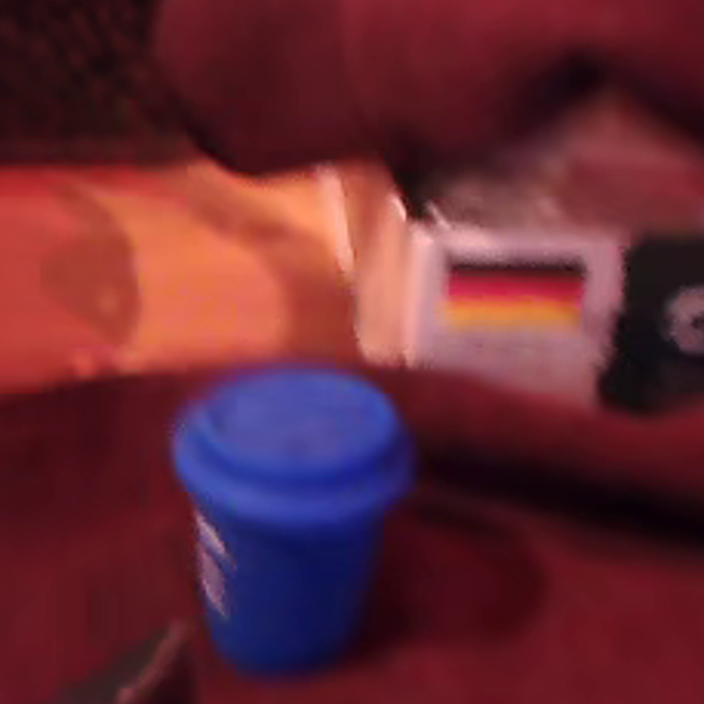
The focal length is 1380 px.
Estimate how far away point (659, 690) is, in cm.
22.3
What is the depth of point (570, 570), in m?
0.245
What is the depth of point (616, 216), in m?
0.253
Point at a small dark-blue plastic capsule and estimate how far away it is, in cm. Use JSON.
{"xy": [284, 518], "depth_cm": 19.5}
